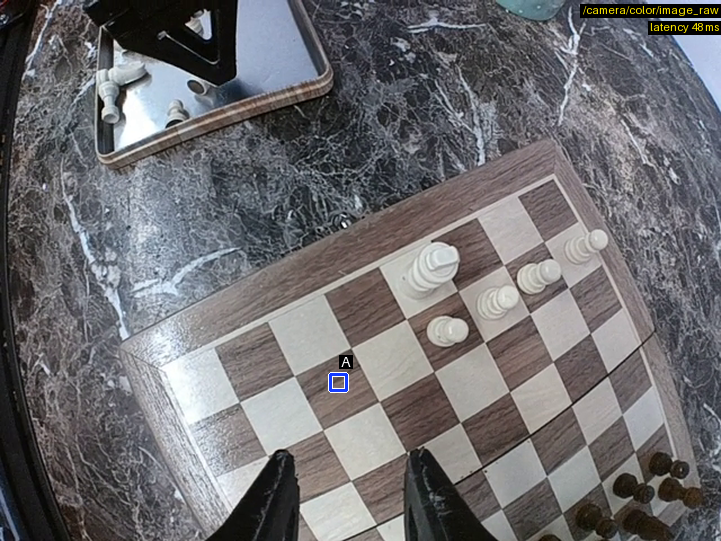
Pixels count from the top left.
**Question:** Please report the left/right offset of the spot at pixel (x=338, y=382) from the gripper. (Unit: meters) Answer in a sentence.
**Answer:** Seen from the wrist camera, the spot at pixel (x=338, y=382) is offset from the fingertips by 0.006 meters to the left.

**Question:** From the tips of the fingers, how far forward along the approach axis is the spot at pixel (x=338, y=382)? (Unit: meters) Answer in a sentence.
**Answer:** Counting only the direction the gripper points, the spot at pixel (x=338, y=382) is ahead of the jaw tips by 0.078 meters.

